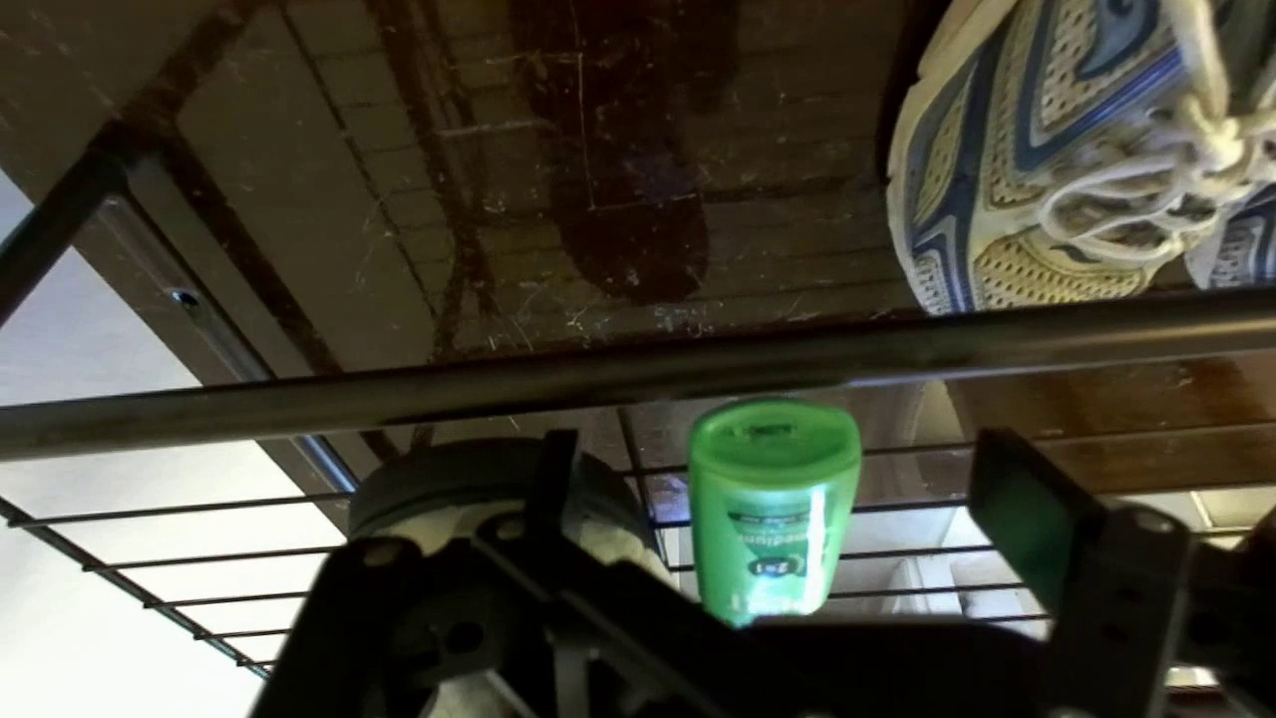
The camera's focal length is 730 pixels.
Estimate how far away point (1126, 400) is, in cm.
41.1
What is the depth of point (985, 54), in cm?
22.7
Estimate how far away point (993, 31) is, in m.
0.224
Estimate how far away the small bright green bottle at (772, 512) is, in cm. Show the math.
Physical span ≈ 4.2 cm
Opposite edges: (691, 512), (850, 512)
Span in the image = 850 - 691 = 159 px
Depth = focal length * physical span / span in the image = 730 * 4.2 / 159 = 19.3 cm
